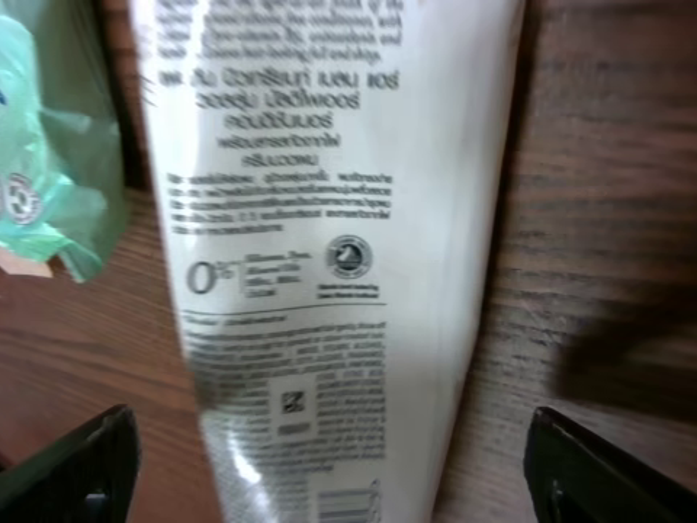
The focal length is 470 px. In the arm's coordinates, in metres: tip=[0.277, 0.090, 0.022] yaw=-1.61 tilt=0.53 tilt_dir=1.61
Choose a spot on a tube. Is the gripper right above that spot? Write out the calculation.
Tube: pixel (325, 102)
Spot straight below the gripper: (328, 432)
Gap right in the picture ≈ -0.002 m
Gap up in the picture ≈ 0.064 m
Picture right, in the arm's axes = (cos(yaw), sin(yaw)) = (cos(-1.61), sin(-1.61)) = (-0.039, -0.999)
Picture up, in the arm's axes = (-sin(yaw), cos(yaw)) = (0.999, -0.039)
Move = gap right × picture right + gap up × picture up = -0.002 × (-0.039, -0.999) + 0.064 × (0.999, -0.039) = (0.064, 0.000) m
Target = tip + move = (0.277, 0.090) + (0.064, 0.000) = (0.341, 0.090) m
Distance to move = √(0.064² + 0.000²) = 0.064 m
Lined up (within 0.02 m)? 0.064 ≥ 0.02, so no
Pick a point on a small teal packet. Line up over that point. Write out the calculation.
Small teal packet: pixel (0, 60)
Spot straight below the gripper: (328, 432)
Gap right in the picture ≈ -0.106 m
Gap up in the picture ≈ 0.066 m
Picture right, in the arm's axes = (cos(yaw), sin(yaw)) = (cos(-1.61), sin(-1.61)) = (-0.039, -0.999)
Picture up, in the arm's axes = (-sin(yaw), cos(yaw)) = (0.999, -0.039)
Move = gap right × picture right + gap up × picture up = -0.106 × (-0.039, -0.999) + 0.066 × (0.999, -0.039) = (0.070, 0.103) m
Target = tip + move = (0.277, 0.090) + (0.070, 0.103) = (0.347, 0.193) m
Distance to move = √(0.070² + 0.103²) = 0.125 m
Lined up to begin with (within 0.02 m)? 0.125 ≥ 0.02, so no
